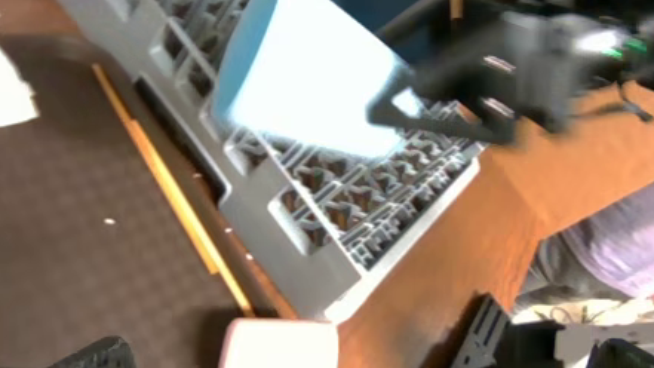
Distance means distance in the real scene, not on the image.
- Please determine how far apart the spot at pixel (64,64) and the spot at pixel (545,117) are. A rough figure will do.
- Around 17 in.
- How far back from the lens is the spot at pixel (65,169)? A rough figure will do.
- Around 17 in.
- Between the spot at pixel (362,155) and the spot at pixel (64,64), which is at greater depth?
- The spot at pixel (64,64).
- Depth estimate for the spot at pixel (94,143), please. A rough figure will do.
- Around 18 in.
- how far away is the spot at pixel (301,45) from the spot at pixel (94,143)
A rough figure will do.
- Around 13 in.
